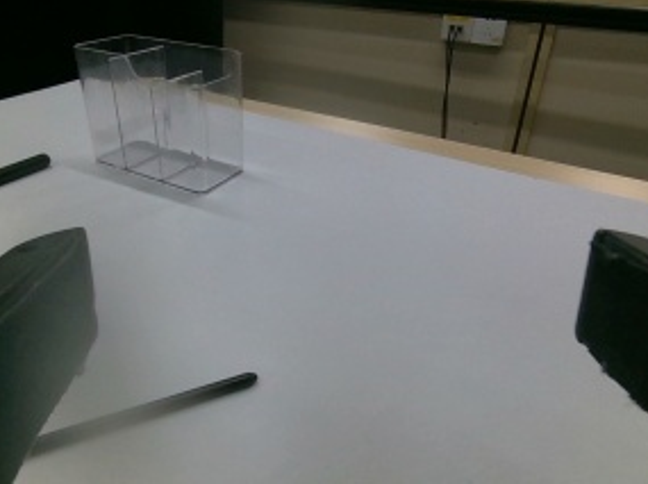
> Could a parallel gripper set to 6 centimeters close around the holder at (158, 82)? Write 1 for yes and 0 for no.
0
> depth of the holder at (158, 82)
In this image, the depth of the holder at (158, 82) is roughly 356 millimeters.
